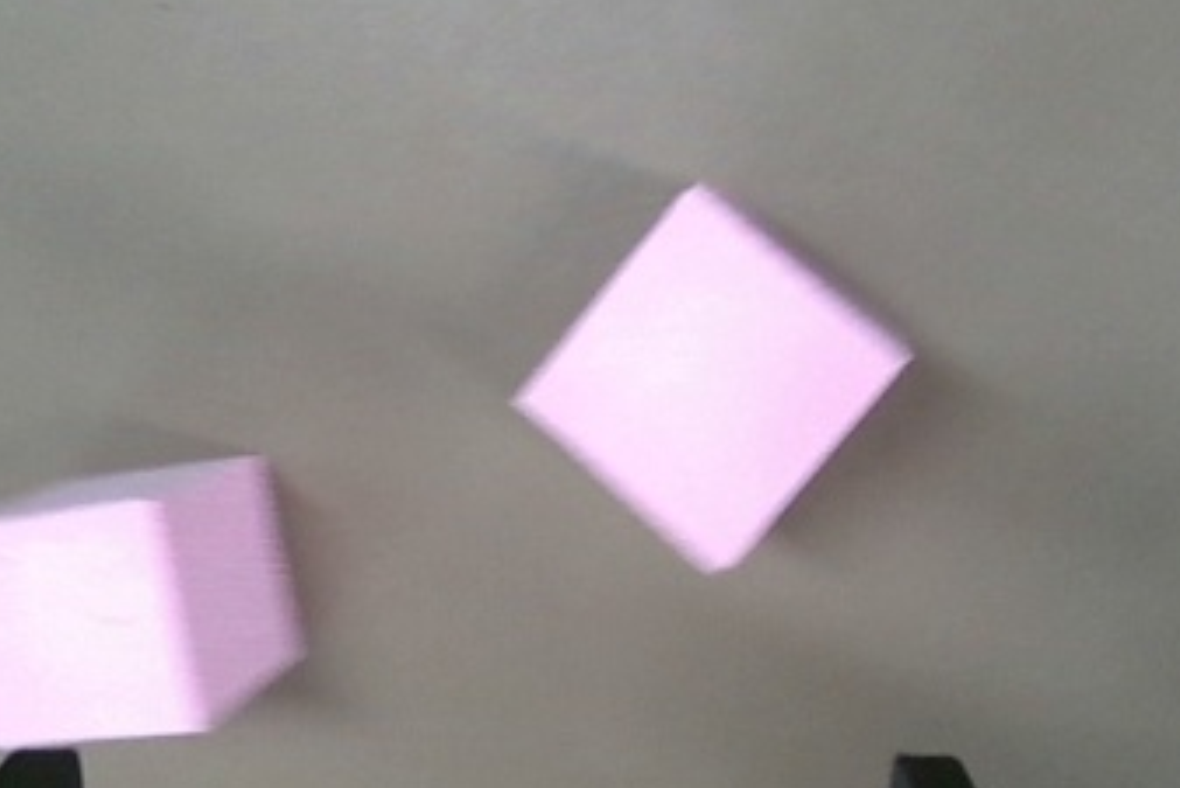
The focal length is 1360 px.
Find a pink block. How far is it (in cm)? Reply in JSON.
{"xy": [719, 372], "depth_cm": 29.6}
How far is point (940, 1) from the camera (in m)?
0.337
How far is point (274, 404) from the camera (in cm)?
38.4
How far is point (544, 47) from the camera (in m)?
0.359
